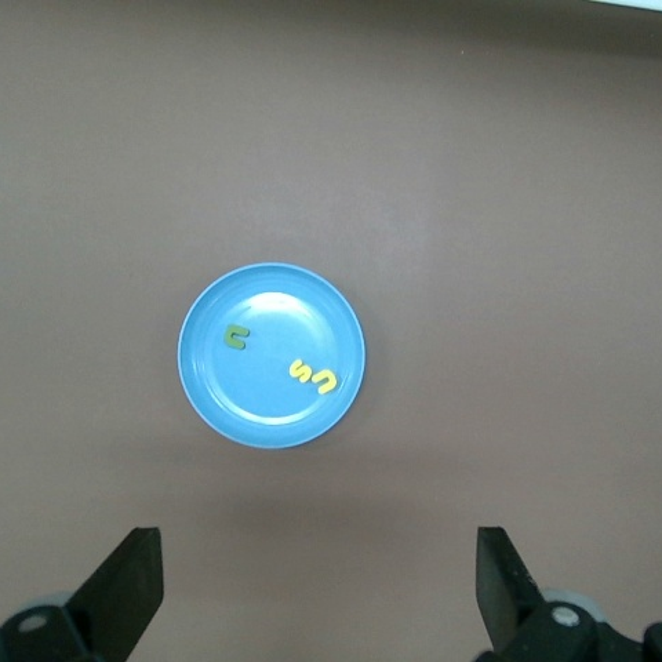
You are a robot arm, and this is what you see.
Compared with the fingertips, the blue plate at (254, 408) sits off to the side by 10 centimeters to the left.
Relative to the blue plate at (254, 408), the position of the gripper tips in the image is lower.
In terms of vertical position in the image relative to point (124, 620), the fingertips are further up.
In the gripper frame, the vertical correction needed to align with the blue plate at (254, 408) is 5 centimeters down.
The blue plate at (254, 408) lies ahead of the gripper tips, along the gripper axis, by 42 centimeters.
